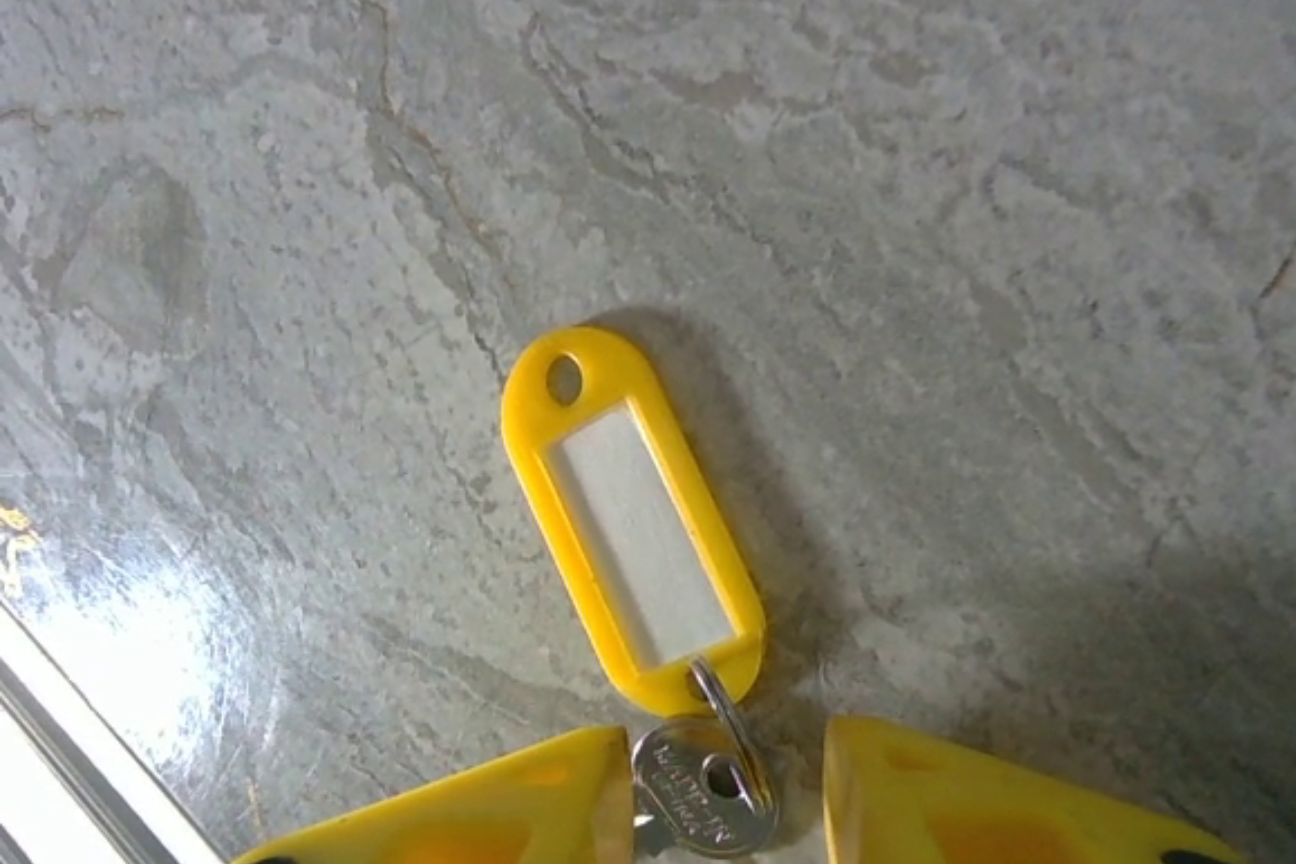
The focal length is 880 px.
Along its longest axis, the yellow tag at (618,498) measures 4.2 cm.
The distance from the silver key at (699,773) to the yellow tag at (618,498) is 3.4 cm.
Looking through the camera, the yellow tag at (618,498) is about 10.4 cm away.
